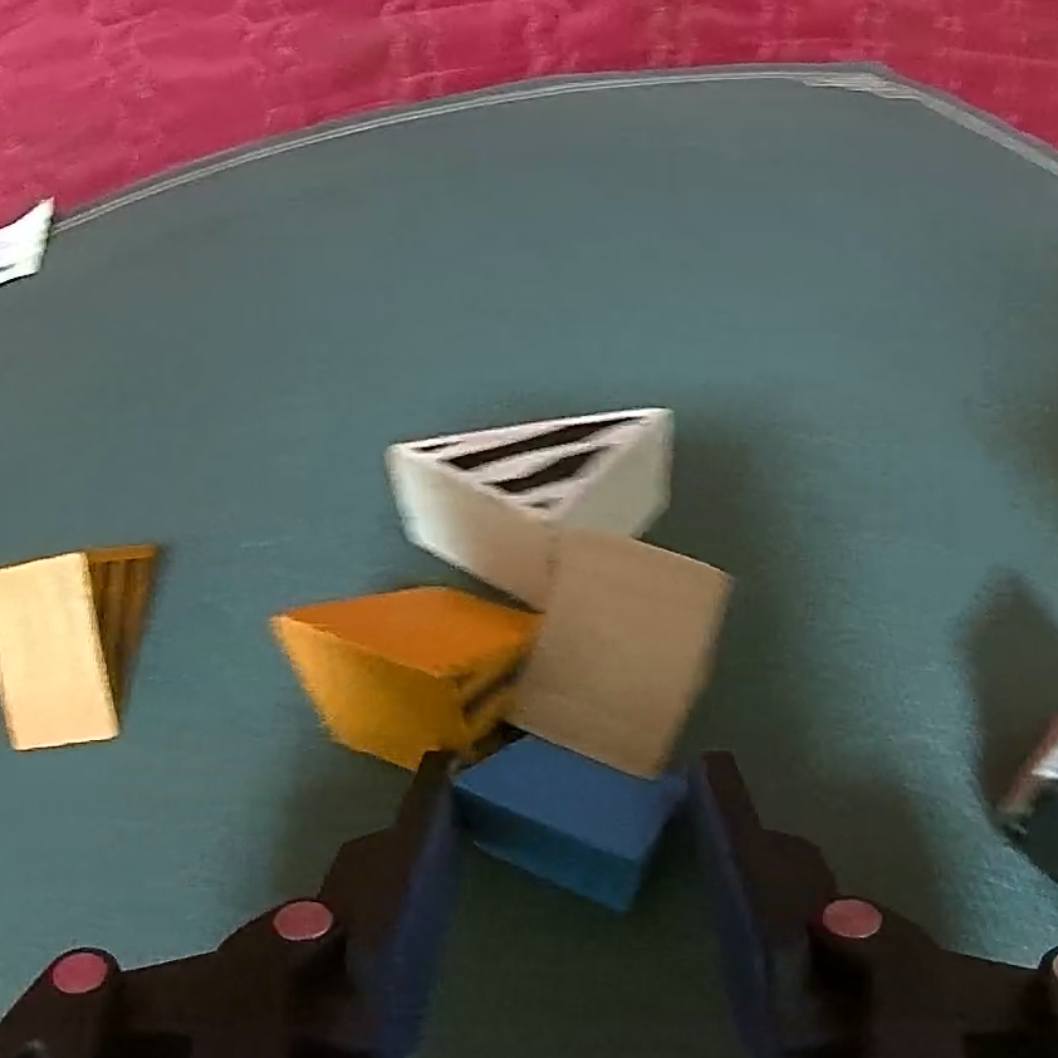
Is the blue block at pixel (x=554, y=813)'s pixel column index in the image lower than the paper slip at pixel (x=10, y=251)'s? no
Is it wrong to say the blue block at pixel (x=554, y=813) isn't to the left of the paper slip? no
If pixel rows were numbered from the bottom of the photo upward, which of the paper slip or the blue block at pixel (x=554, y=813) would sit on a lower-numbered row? the blue block
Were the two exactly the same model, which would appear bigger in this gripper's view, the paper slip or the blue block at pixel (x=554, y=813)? the blue block
